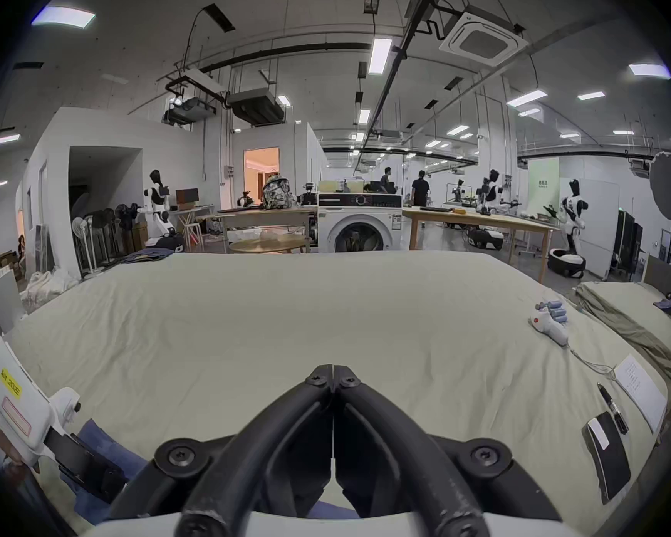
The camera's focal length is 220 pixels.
### Depth reading at the spot at 165,130?
A: 5.68 m B: 8.91 m C: 3.63 m D: 13.95 m
C

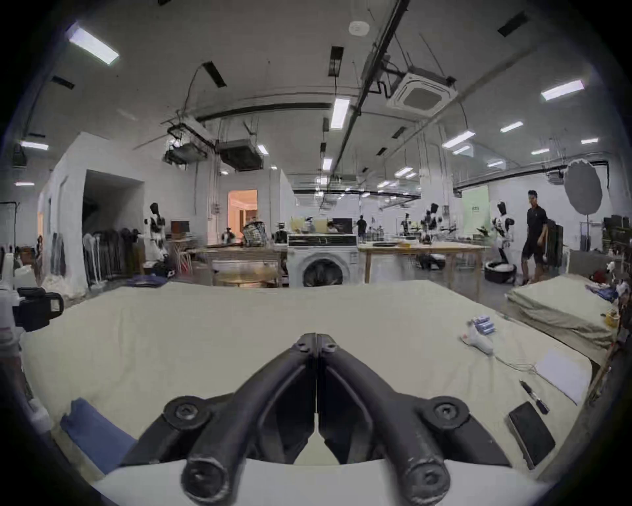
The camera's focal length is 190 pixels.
### Depth reading at the spot at 332,124?
A: 1.75 m B: 3.80 m C: 8.26 m D: 17.95 m
B

